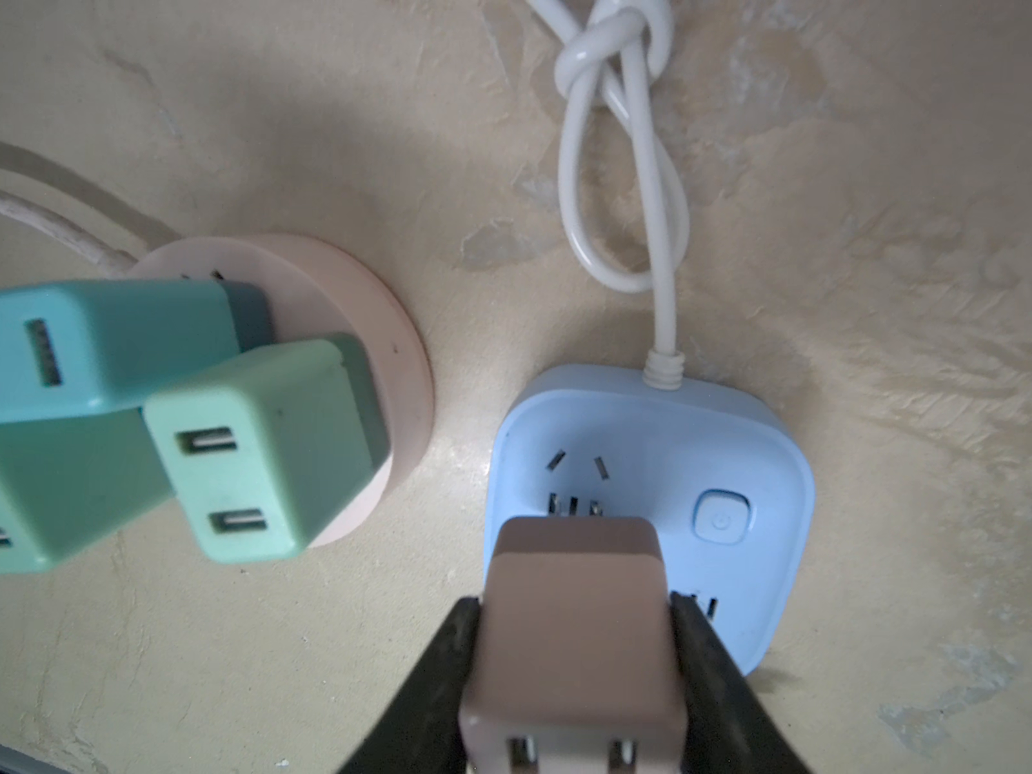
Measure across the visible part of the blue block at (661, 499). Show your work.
Real span ≈ 9.7 cm
Edges: (497, 434), (802, 556)
Span in pixels = √((802 − 497)² + (556 − 434)²) = 328 px
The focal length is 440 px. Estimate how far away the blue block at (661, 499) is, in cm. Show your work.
Depth = focal length × real span ÷ span in pixels = 440 × 9.7 ÷ 328 = 13.0 cm
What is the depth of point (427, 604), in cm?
19.4
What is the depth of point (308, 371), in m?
0.103
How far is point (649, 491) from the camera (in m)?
0.130
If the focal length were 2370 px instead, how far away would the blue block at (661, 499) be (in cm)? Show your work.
Depth = focal length × real span ÷ span in pixels = 2370 × 9.7 ÷ 328 = 70.1 cm
